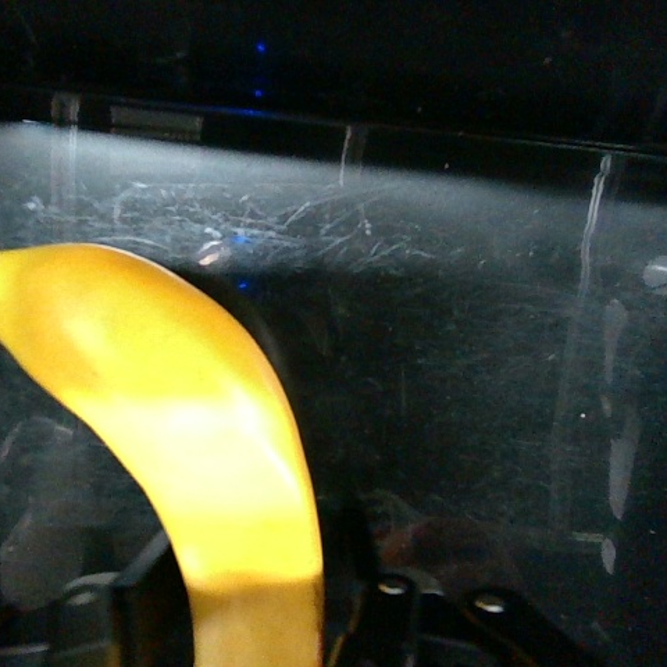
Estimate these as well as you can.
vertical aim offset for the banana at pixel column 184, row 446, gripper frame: 0.04 m up.
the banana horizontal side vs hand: Left.
